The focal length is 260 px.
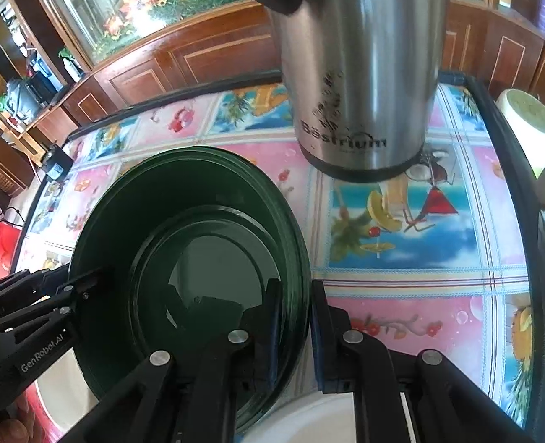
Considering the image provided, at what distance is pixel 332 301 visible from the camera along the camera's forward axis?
17.0 centimetres

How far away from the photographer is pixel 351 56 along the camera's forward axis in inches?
4.46

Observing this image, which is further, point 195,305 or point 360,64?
point 195,305

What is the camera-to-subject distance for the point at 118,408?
1.87 inches

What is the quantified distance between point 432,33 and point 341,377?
0.555 feet

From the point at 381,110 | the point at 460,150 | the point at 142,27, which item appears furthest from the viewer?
the point at 142,27

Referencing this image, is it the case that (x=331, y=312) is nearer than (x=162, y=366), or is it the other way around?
(x=162, y=366)

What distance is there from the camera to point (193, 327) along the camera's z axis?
167 millimetres

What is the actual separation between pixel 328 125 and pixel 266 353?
14.3 cm

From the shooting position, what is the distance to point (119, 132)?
36.0 cm

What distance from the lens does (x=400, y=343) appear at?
0.143m

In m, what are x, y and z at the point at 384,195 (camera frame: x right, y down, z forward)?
(0.091, -0.021, 0.195)

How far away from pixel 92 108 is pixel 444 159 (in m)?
1.523

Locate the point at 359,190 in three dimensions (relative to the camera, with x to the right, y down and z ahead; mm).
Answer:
(71, -26, 203)

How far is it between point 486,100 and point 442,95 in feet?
0.195

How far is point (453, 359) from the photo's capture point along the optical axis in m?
0.125

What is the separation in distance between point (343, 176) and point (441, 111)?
0.147 metres

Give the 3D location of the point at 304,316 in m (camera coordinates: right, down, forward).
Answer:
(0.013, 0.039, 0.101)

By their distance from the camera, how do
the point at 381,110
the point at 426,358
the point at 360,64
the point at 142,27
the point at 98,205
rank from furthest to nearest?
the point at 142,27 → the point at 98,205 → the point at 381,110 → the point at 360,64 → the point at 426,358

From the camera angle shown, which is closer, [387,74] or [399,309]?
[387,74]

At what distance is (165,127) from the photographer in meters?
0.320

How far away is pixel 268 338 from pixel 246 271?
0.094 meters

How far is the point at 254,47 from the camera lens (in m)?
0.819
